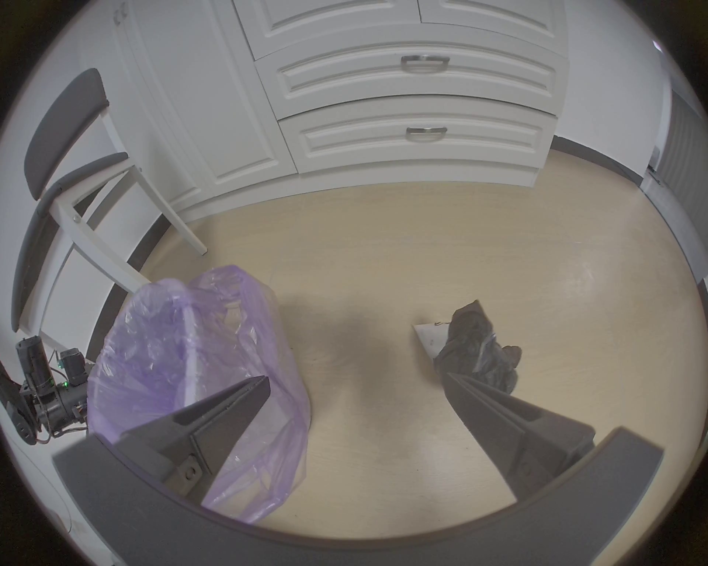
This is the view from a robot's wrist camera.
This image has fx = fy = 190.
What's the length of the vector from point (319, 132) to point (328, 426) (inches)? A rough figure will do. about 27 inches
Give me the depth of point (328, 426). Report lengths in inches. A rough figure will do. about 10 inches
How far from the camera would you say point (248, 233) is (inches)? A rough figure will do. about 23 inches
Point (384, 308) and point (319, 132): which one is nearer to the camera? point (384, 308)
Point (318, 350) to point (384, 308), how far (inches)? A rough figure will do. about 5 inches
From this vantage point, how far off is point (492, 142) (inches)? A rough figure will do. about 15 inches
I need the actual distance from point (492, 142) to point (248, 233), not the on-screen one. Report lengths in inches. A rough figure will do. about 31 inches
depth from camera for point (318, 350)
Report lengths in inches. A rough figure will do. about 13 inches
